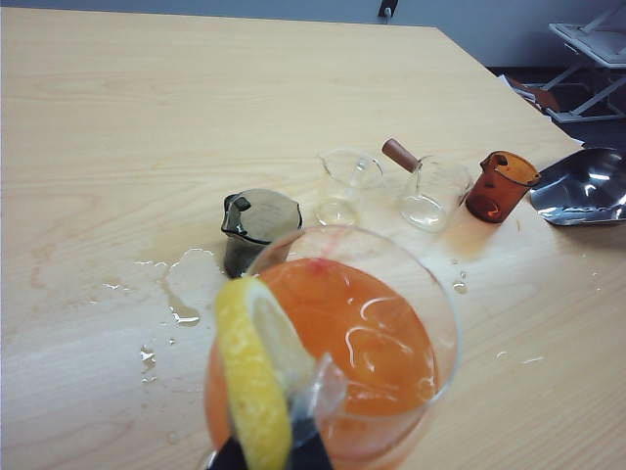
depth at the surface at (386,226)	459 mm
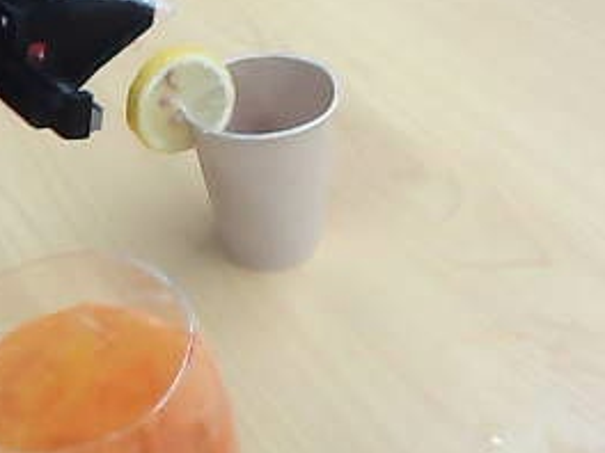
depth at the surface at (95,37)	425 mm
